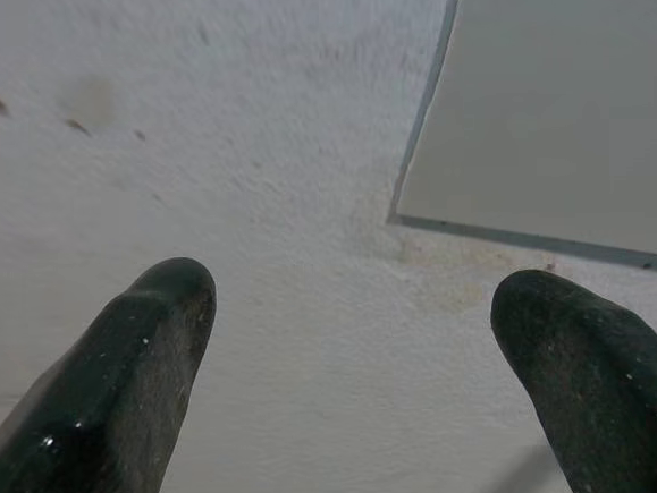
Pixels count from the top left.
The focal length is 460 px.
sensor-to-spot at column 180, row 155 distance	7 in
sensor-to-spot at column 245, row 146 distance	7 in
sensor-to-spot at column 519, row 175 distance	7 in
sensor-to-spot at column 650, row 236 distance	8 in
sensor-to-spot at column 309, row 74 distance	7 in
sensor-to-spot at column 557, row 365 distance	3 in
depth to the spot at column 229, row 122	7 in
